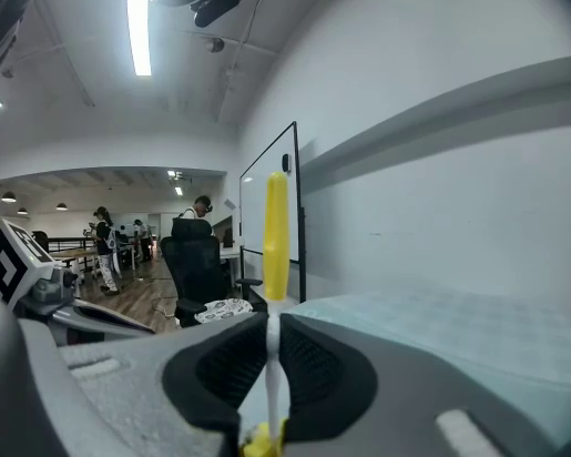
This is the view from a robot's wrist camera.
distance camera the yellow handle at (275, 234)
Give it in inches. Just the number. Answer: 4.0
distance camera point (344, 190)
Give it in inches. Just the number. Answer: 42.0
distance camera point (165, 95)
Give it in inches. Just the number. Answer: 77.5
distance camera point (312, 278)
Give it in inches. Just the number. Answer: 53.8
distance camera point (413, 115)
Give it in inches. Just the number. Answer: 22.1
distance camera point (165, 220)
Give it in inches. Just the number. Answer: 186.4
